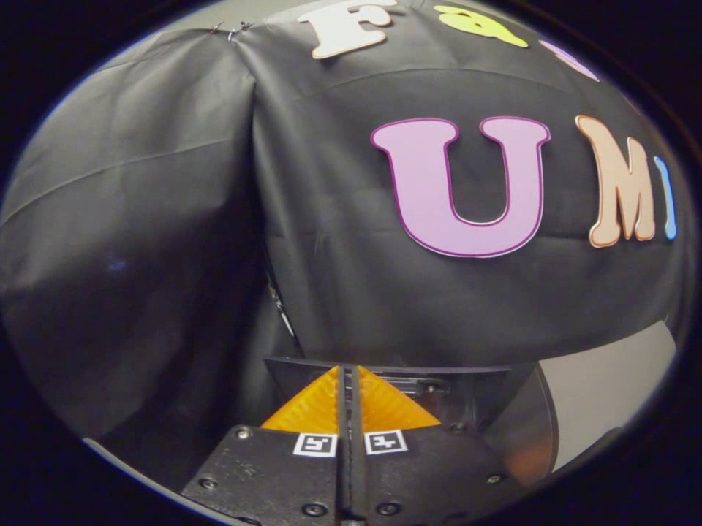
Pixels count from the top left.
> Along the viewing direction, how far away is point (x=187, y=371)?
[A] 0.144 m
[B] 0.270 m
[B] 0.270 m
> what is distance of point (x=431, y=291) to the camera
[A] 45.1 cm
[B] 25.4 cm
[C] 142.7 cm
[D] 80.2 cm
[A] 45.1 cm
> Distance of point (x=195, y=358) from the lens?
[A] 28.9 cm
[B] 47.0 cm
[A] 28.9 cm
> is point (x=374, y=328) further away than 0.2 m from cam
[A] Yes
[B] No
[A] Yes
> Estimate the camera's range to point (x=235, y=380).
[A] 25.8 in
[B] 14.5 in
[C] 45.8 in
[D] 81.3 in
[B] 14.5 in
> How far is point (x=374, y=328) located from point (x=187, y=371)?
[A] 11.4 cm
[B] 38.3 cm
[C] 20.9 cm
[B] 38.3 cm
